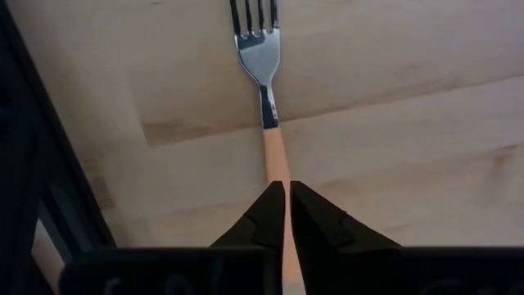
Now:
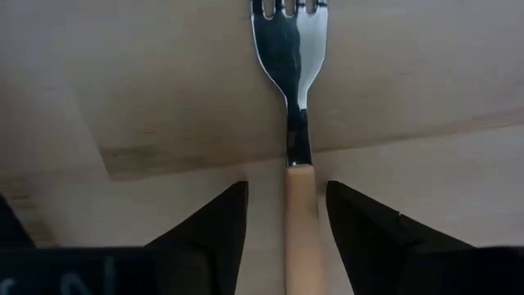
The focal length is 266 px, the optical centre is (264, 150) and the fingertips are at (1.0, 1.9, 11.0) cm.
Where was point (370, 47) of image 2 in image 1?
[308, 51]
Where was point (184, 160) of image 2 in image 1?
[196, 129]
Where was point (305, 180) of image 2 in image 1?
[275, 136]
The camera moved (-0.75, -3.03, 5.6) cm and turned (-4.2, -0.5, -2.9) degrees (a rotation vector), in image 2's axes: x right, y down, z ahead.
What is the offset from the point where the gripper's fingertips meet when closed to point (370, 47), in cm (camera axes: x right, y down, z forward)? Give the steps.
In image 1: (308, 51)
Lens distortion: small
Without the rotation = (308, 51) rotated by (4.2, 0.5, 2.9) degrees = (317, 30)
Parallax in x = 317 − 370 = -53 px
Pixels from centre = 317 − 264 = 53 px
Depth = (focal length × move right − pixels from centre × move ahead) / parallax = (266 × (-0.75) − 53 × 5.6) / (-53) = (-199.5 − 296.8) / (-53) = -496.3 / (-53) = 9.4 cm
Right of the camera = (x − centre x) × depth / focal length = (370 − 264) × 9.4 / 266 = 3.7 cm
Down from the camera = (y − centre y) × depth / focal length = (47 − 150) × 9.4 / 266 = -3.6 cm
Offset = (right, down, depth) − fingertips = (3.7, -3.6, 9.4) − (1.0, 1.9, 11.0) = (2.7, -5.5, -1.6) cm
Between the fingers? no
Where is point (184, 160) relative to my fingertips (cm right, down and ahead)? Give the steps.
In image 1: (196, 129)
Lens distortion: small
Without the rotation = (196, 129) rotated by (4.2, 0.5, 2.9) degrees = (200, 106)
Parallax in y = 106 − 160 = -54 px
Pixels from centre = 106 − 150 = -44 px
Depth = (focal length × move down − pixels from centre × move ahead) / parallax = (266 × (-3.03) − (-44) × 5.6) / (-54) = (-805.98 − (-246.4)) / (-54) = -559.58 / (-54) = 10.4 cm
Right of the camera = (x − centre x) × depth / focal length = (184 − 264) × 10.4 / 266 = -3.1 cm
Down from the camera = (y − centre y) × depth / focal length = (160 − 150) × 10.4 / 266 = 0.4 cm
Offset = (right, down, depth) − fingertips = (-3.1, 0.4, 10.4) − (1.0, 1.9, 11.0) = (-4.1, -1.5, -0.6) cm
Between the fingers? maybe
